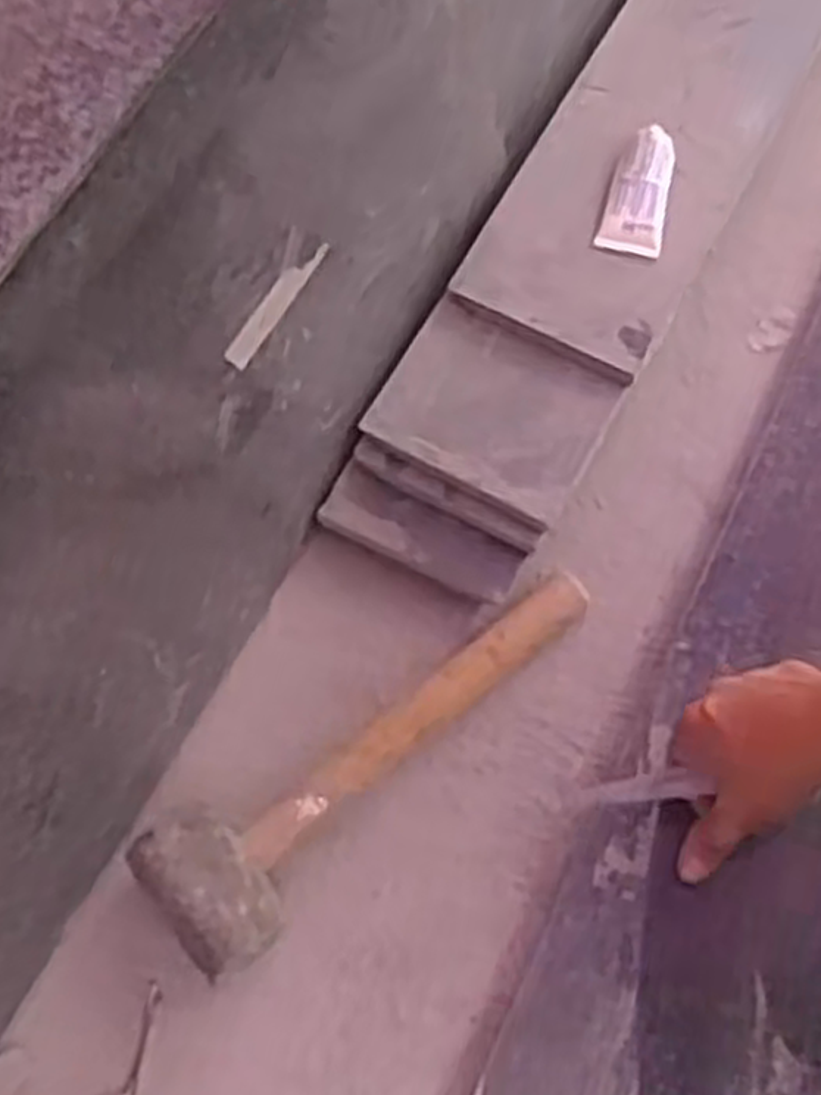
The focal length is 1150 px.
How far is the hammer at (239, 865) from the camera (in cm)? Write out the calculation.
Edge pixels: (136, 881), (588, 599)
Physical span parallel to the image plane ≈ 33.5 cm
Span in pixels = √((588 − 136)² + (881 − 599)²) = 533 px
Distance = focal length × physical span ÷ span in pixels = 1150 × 33.5 ÷ 533 = 72.3 cm
